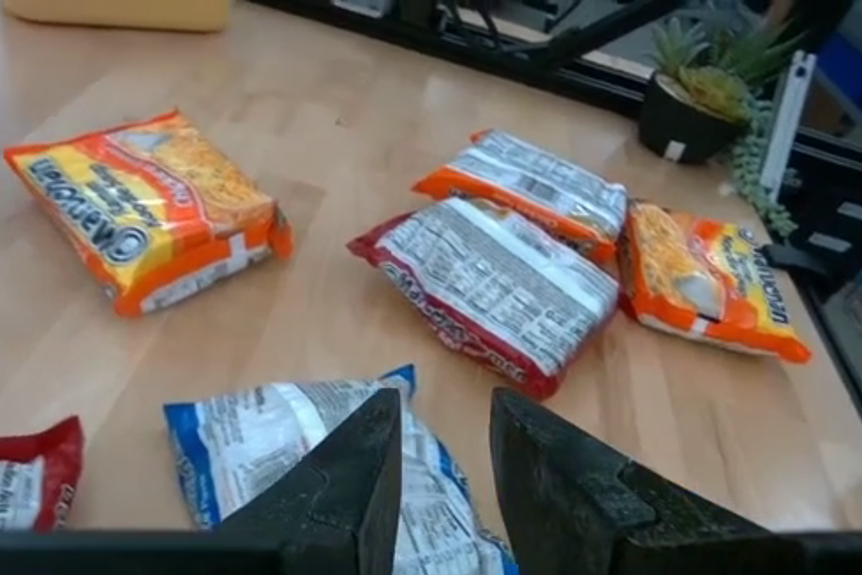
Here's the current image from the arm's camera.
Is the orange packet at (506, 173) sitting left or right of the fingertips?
right
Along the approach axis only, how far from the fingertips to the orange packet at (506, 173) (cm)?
30.6 cm
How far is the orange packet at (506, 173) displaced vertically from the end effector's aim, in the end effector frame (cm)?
1.8 cm up
